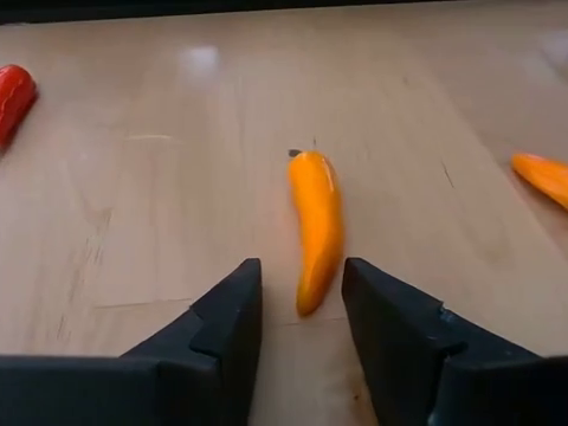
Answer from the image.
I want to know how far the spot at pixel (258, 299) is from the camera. 4 inches
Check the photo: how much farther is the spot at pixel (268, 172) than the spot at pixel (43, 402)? 4 inches
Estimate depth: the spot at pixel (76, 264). 5 inches
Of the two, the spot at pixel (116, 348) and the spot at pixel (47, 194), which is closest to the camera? the spot at pixel (116, 348)
